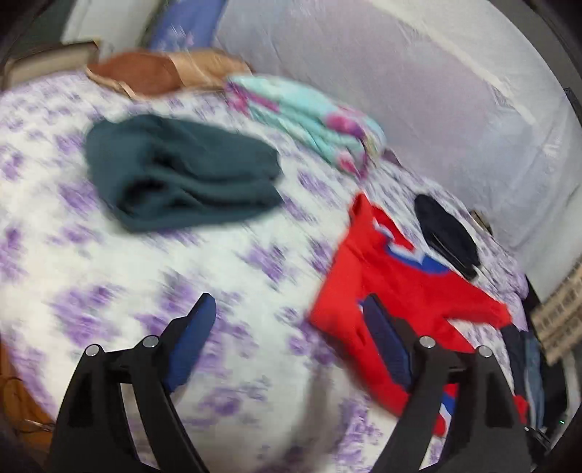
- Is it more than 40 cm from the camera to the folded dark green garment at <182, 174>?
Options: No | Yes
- No
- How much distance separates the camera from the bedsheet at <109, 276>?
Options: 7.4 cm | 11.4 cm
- 11.4 cm
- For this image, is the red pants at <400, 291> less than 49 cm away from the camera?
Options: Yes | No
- Yes
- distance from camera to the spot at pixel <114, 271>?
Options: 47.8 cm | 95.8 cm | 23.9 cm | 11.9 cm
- 11.9 cm
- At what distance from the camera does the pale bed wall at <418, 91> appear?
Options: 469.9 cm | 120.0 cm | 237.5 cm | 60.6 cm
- 60.6 cm
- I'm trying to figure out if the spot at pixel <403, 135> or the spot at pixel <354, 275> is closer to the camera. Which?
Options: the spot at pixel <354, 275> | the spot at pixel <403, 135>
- the spot at pixel <354, 275>
